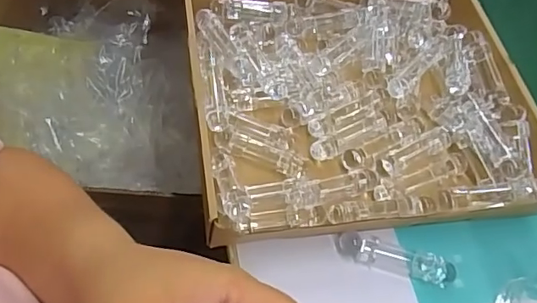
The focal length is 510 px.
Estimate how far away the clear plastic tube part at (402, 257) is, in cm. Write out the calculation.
Endpoints: (334, 241), (455, 276)
True size ≈ 10.7 cm
Size in the image = √((455 - 334)² + (276 - 241)²) = 126 px
Distance from the camera = focal length × true size / size in the image = 510 × 10.7 / 126 = 43.3 cm
